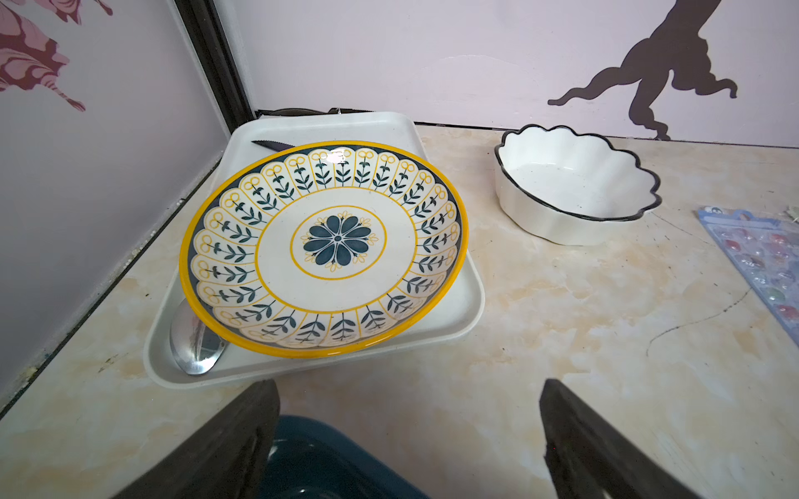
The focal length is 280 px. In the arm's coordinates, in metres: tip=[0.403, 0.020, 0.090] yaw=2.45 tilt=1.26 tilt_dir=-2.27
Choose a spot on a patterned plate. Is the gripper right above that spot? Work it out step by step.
Patterned plate: pixel (323, 247)
Going straight down, the gripper lands at: (397, 449)
Error right in the image ≈ -0.061 m
Error up in the image ≈ 0.125 m
Image right, in the arm's axes = (cos(yaw), sin(yaw)) = (cos(2.45), sin(2.45)) = (-0.770, 0.638)
Image up, in the arm's axes = (-sin(yaw), cos(yaw)) = (-0.638, -0.770)
Move = error right × image right + error up × image up = -0.061 × (-0.770, 0.638) + 0.125 × (-0.638, -0.770) = (-0.033, -0.135) m
Goal = tip + move = (0.403, 0.020) + (-0.033, -0.135) = (0.370, -0.115) m
Length of the move = √((-0.033)² + (-0.135)²) = 0.139 m
Lined up (within 0.02 m)? 0.139 ≥ 0.02, so no
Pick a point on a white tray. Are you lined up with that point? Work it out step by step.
White tray: pixel (398, 132)
Going straight down, the gripper lands at: (397, 449)
Error right in the image ≈ -0.001 m
Error up in the image ≈ 0.325 m
Image right, in the arm's axes = (cos(yaw), sin(yaw)) = (cos(2.45), sin(2.45)) = (-0.770, 0.638)
Image up, in the arm's axes = (-sin(yaw), cos(yaw)) = (-0.638, -0.770)
Move = error right × image right + error up × image up = -0.001 × (-0.770, 0.638) + 0.325 × (-0.638, -0.770) = (-0.207, -0.251) m
Goal = tip + move = (0.403, 0.020) + (-0.207, -0.251) = (0.196, -0.231) m
Length of the move = √((-0.207)² + (-0.251)²) = 0.325 m
Lined up (within 0.02 m)? 0.325 ≥ 0.02, so no
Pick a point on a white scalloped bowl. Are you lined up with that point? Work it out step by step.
White scalloped bowl: pixel (574, 194)
Going straight down, the gripper lands at: (397, 449)
Error right in the image ≈ 0.181 m
Error up in the image ≈ 0.203 m
Image right, in the arm's axes = (cos(yaw), sin(yaw)) = (cos(2.45), sin(2.45)) = (-0.770, 0.638)
Image up, in the arm's axes = (-sin(yaw), cos(yaw)) = (-0.638, -0.770)
Move = error right × image right + error up × image up = 0.181 × (-0.770, 0.638) + 0.203 × (-0.638, -0.770) = (-0.269, -0.041) m
Goal = tip + move = (0.403, 0.020) + (-0.269, -0.041) = (0.134, -0.021) m
Length of the move = √((-0.269)² + (-0.041)²) = 0.272 m
Lined up (within 0.02 m)? 0.272 ≥ 0.02, so no
